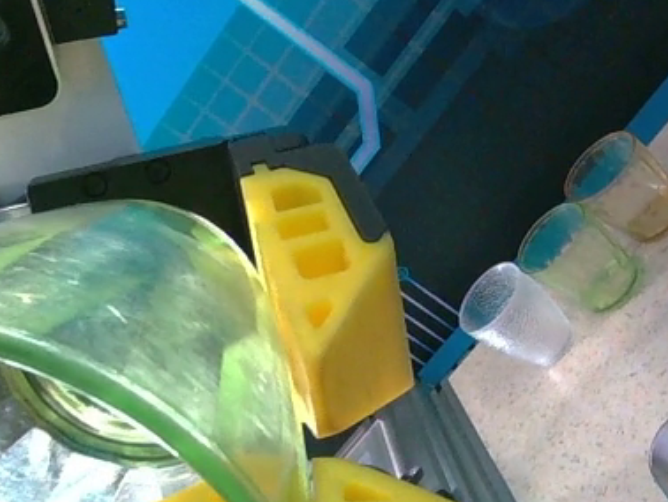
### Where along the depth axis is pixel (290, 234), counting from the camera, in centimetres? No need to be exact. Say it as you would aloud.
Fifteen centimetres.

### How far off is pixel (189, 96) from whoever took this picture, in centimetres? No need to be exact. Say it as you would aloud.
Seventy-one centimetres.

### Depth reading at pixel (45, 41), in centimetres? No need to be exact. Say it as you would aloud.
Fifteen centimetres.

